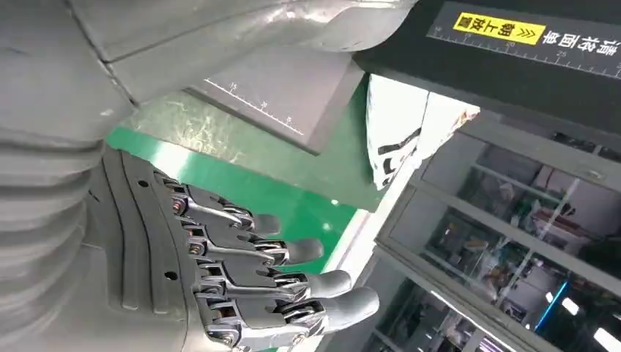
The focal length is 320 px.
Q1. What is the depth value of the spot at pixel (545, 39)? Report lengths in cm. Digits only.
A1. 32.1

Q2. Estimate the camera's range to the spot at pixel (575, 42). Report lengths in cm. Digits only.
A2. 30.6

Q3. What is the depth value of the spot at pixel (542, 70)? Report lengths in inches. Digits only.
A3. 12.5

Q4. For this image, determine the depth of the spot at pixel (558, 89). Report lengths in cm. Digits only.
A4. 30.6

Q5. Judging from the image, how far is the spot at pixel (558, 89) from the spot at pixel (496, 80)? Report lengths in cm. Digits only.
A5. 5.7

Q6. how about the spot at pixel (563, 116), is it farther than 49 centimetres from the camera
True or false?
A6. False.

